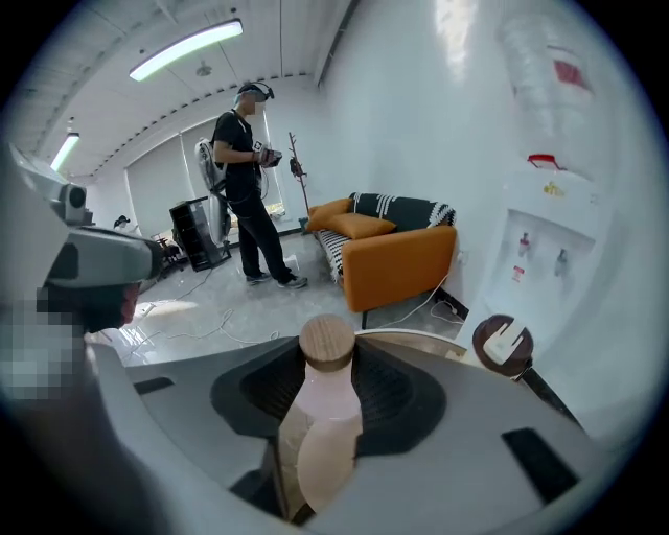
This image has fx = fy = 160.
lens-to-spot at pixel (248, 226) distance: 3.7 ft
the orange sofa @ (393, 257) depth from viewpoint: 2.4 ft
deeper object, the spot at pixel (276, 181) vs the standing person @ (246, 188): The spot at pixel (276, 181)
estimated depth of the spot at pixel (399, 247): 2.3 ft
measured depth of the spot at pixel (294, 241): 8.5 ft
